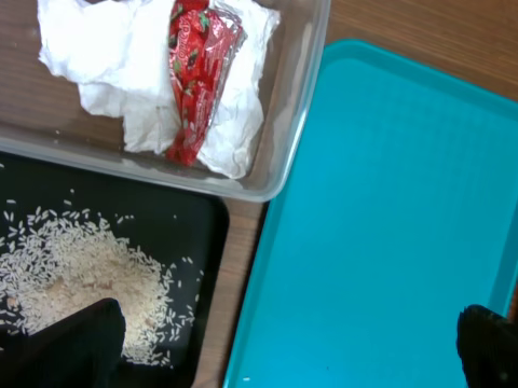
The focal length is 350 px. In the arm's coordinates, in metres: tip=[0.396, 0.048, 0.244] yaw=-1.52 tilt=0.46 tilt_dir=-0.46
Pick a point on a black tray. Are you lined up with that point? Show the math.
Black tray: pixel (36, 182)
Where the gripper would land: (229, 216)
Error right in the picture ≈ -0.163 m
Error up in the picture ≈ 0.031 m
Picture right, in the arm's axes = (cos(yaw), sin(yaw)) = (cos(-1.52), sin(-1.52)) = (0.051, -0.999)
Picture up, in the arm's axes = (-sin(yaw), cos(yaw)) = (0.999, 0.051)
Move = error right × picture right + error up × picture up = -0.163 × (0.051, -0.999) + 0.031 × (0.999, 0.051) = (0.023, 0.164) m
New position = tip + move = (0.396, 0.048) + (0.023, 0.164) = (0.419, 0.212) m
Distance to move = √(0.023² + 0.164²) = 0.166 m
Lined up (within 0.02 m)? 0.166 ≥ 0.02, so no
